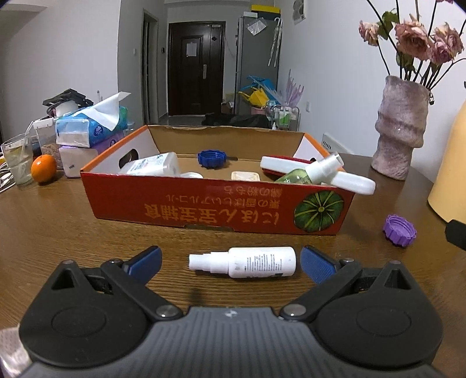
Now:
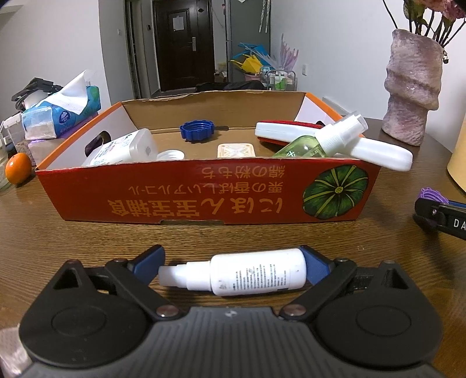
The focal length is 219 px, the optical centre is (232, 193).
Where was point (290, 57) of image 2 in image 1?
[295, 93]
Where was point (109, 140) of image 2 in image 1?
[137, 157]
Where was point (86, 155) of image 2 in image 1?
[120, 167]
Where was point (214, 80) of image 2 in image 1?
[220, 109]
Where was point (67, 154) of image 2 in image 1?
[105, 163]
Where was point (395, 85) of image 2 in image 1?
[383, 126]
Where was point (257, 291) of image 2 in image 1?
[259, 272]
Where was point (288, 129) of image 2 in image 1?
[286, 164]
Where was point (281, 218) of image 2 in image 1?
[276, 229]
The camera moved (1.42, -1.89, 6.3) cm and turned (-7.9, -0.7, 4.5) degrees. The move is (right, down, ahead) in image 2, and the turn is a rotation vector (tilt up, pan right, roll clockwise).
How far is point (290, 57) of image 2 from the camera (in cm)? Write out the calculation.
Match in image 1: (295, 93)
Lens distortion: too large to triangulate
Depth ≈ 165.5 cm
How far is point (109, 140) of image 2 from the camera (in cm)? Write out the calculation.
Match in image 1: (137, 157)
Lens distortion: too large to triangulate
Depth ≈ 28.1 cm
